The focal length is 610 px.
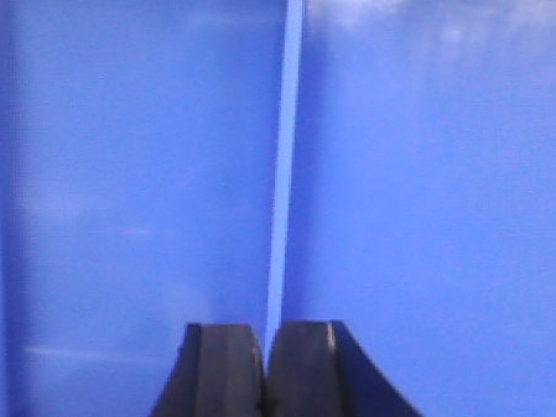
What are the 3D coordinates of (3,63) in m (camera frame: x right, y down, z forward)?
(-0.060, -0.032, 0.133)

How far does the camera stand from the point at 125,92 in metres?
0.136

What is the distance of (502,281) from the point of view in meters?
0.150

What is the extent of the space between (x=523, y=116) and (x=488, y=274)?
38 mm

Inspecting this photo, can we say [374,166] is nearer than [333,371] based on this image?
No

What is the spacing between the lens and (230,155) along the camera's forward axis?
0.140 metres

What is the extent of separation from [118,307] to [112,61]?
6.0cm

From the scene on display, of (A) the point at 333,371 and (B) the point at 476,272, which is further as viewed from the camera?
(B) the point at 476,272

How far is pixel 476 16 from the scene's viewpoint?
0.131 metres

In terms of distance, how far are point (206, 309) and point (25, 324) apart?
45 millimetres

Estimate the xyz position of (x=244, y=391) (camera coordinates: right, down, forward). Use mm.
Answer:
(-5, 26, 89)

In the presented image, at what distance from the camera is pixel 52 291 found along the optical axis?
150 millimetres

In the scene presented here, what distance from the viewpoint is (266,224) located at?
0.473ft

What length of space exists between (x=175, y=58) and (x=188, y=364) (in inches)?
2.75

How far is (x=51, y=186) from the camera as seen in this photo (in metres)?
0.142

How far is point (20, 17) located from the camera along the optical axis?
0.429ft

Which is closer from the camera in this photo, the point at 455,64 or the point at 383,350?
the point at 455,64
